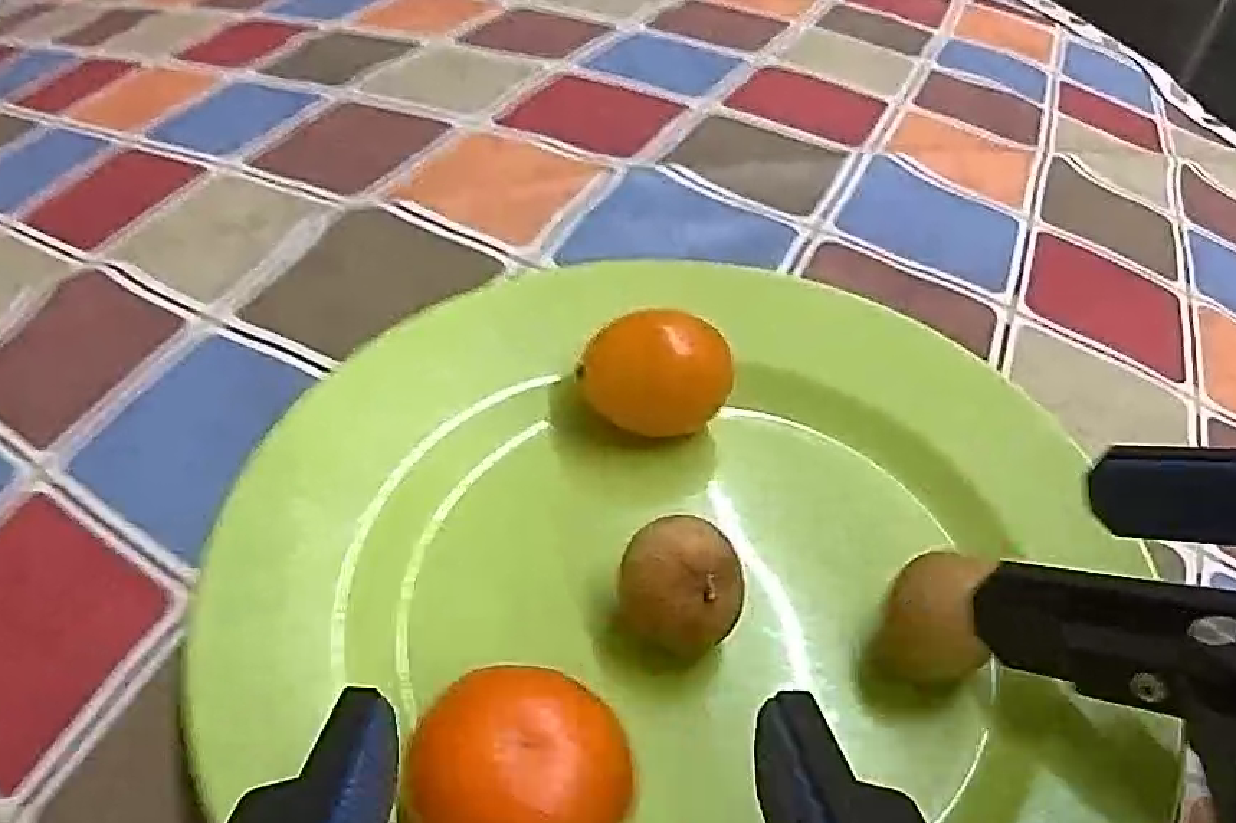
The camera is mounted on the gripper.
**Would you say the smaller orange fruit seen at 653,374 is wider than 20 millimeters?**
yes

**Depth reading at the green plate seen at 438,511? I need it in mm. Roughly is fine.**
That's 206 millimeters.

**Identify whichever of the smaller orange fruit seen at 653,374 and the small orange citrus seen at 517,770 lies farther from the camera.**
The more distant is the smaller orange fruit.

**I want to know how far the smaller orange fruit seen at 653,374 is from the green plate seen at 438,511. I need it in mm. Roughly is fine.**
My estimate is 61 millimeters.

